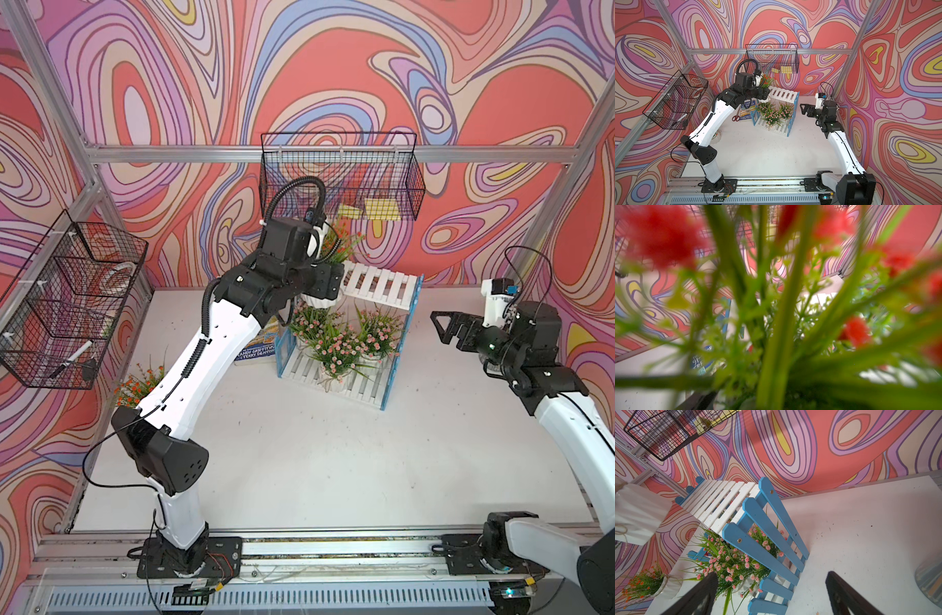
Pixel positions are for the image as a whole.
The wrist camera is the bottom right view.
Need to align with the rack at 728,502: what's my horizontal and vertical correction? [cm]
8.6 cm left, then 0.6 cm up

How far is the rack at 728,502 beyond where the jaws currently end, along the gripper axis? [cm]
13.9 cm

